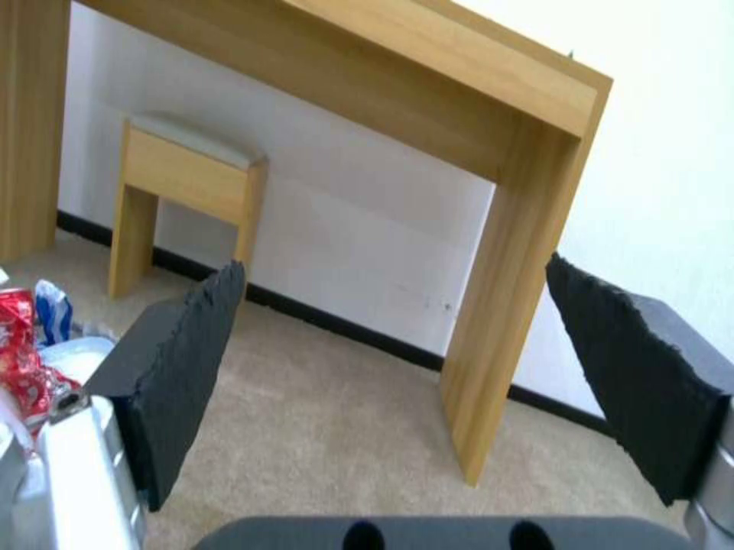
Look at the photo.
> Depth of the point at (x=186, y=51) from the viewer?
45.7 in or so.
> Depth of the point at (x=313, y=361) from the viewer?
46.0 in or so.
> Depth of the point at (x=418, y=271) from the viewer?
52.5 in or so.
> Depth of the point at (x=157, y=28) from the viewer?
43.4 in or so.
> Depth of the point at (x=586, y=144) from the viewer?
29.5 in or so.
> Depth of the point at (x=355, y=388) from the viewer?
44.7 in or so.
